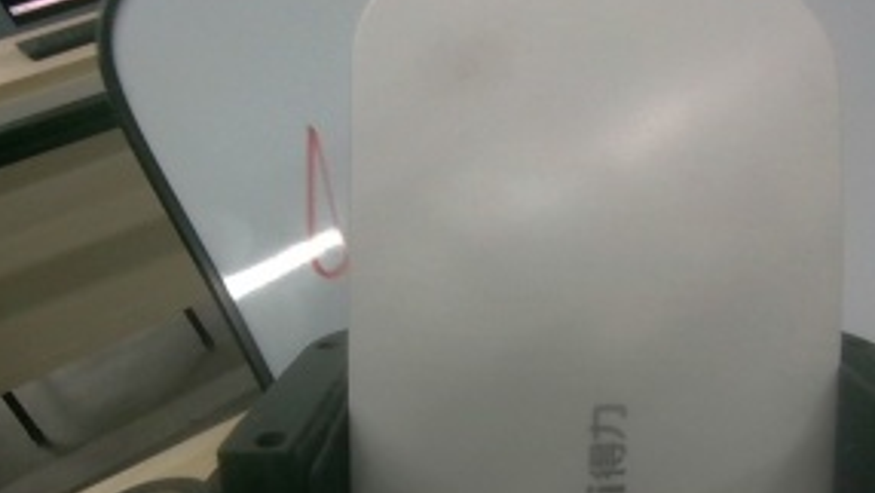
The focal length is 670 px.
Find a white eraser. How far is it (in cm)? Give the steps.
Pixel: (592, 341)
Edge pixels: (353, 327), (839, 327)
Size in pixels = 839 - 353 = 486 px
Physical size ≈ 6.0 cm
Depth = focal length × physical size / size in pixels = 670 × 6.0 / 486 = 8.3 cm
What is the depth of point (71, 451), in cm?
155.8
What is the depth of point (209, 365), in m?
1.732
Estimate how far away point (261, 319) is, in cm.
15.0
